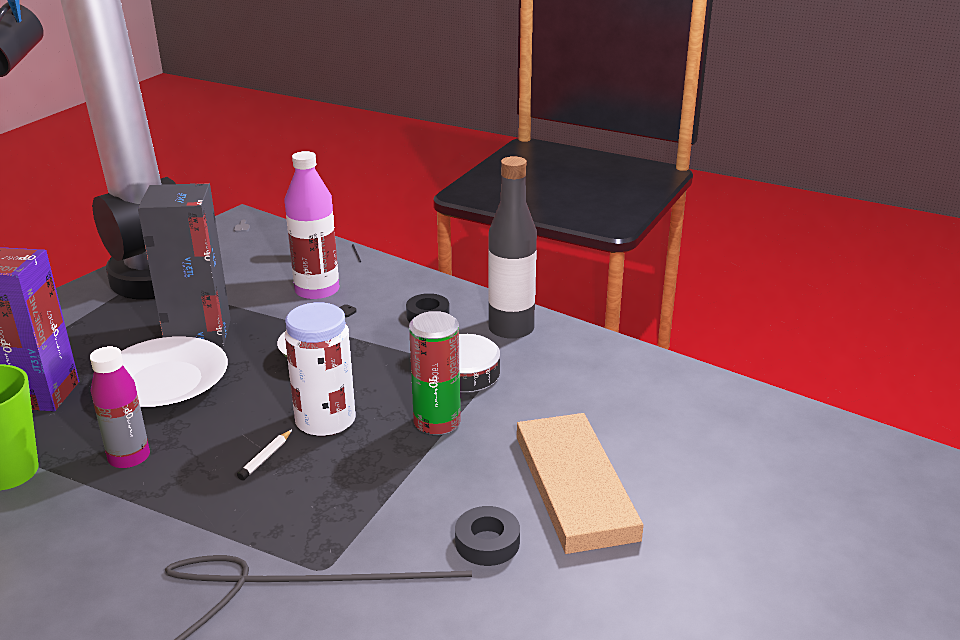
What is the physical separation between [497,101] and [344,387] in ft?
8.739

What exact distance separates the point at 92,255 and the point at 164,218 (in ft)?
5.947

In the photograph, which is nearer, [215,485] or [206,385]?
[215,485]

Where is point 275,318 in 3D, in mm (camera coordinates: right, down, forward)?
(-273, -2, 1336)

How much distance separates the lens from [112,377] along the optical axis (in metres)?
1.020

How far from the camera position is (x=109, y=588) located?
920 millimetres

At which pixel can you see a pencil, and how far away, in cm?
[263,456], 107.1 cm

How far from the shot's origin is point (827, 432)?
111.8 centimetres

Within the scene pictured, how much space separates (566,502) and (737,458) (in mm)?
216

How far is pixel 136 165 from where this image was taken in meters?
1.317

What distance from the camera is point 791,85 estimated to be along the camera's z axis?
308.7 cm

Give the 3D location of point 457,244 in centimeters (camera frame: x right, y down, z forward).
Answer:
(-6.5, -21.8, 289.1)

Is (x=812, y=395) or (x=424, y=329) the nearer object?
(x=424, y=329)

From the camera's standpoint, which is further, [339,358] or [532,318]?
[532,318]

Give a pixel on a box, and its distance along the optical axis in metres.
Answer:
[578, 484], 1.008 metres

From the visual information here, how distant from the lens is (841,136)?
3086 millimetres

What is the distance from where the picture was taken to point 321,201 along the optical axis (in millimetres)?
1319

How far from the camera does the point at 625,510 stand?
0.974 metres

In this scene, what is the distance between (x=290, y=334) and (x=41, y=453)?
30.9 centimetres
